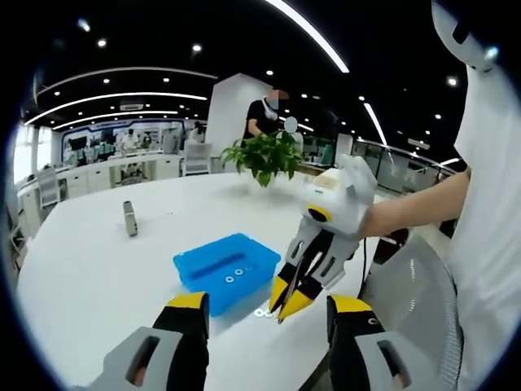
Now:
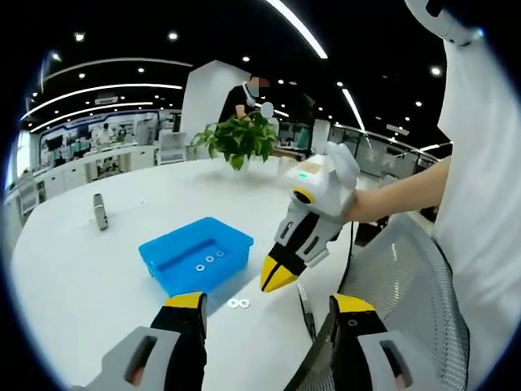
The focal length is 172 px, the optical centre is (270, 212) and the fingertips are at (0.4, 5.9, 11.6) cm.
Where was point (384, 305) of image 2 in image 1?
[395, 320]
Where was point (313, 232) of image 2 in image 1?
[328, 252]
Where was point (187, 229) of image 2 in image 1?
[219, 243]
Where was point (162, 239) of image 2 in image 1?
[196, 251]
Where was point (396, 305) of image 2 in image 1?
[405, 319]
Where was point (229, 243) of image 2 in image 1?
[257, 258]
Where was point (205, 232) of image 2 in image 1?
[235, 246]
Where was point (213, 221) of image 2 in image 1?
[243, 237]
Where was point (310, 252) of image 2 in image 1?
[327, 274]
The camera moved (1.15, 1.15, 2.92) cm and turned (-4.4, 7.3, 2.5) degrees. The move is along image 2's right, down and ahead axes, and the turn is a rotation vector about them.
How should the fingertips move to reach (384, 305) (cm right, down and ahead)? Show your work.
In image 1: (395, 320)
Lens distortion: too large to triangulate
Estimated depth ≈ 18.4 cm
Right of the camera ≈ 16.7 cm
Down from the camera ≈ 13.5 cm
From the fingertips = (right, down, depth) - fingertips = (16.7, 13.5, 18.4) - (0.4, 5.9, 11.6) = (16.3, 7.6, 6.8) cm
Between the fingers? no
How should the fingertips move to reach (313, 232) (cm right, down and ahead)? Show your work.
In image 1: (328, 252)
Lens distortion: small
Corrected for the turn = (328, 252) rotated by (4.4, -7.3, -2.5) degrees = (305, 235)
Disparity in x = 305 - 313 = -8 px, too small to triangulate
Estimated depth ≈ 20.9 cm
Right of the camera = (x - centre x) · depth / focal length = (313 - 270) · 20.9 / 172 = 5.2 cm
Down from the camera = (y - centre y) · depth / focal length = (232 - 212) · 20.9 / 172 = 2.4 cm
From the fingertips = (right, down, depth) - fingertips = (5.2, 2.4, 20.9) - (0.4, 5.9, 11.6) = (4.8, -3.5, 9.3) cm
Between the fingers? no
